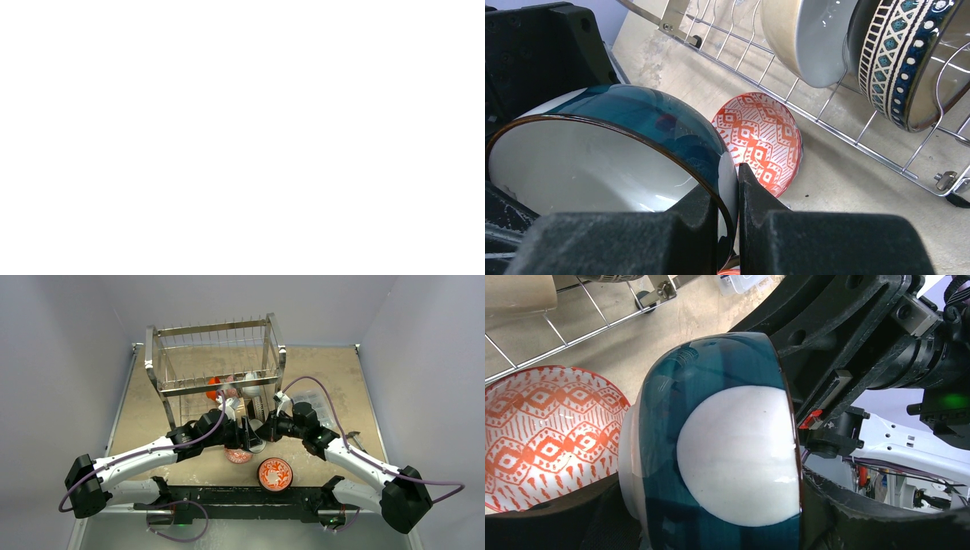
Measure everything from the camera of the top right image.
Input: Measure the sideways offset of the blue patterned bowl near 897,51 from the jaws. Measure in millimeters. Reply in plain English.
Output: The TCP must translate sideways to align with the blue patterned bowl near 897,51, by 76 mm right.
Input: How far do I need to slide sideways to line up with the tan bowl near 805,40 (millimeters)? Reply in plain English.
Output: The TCP must translate sideways to align with the tan bowl near 805,40, by 48 mm right.
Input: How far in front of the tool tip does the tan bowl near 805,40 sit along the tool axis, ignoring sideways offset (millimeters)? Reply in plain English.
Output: The remaining forward travel before the fingers are even with the tan bowl near 805,40 is 66 mm.
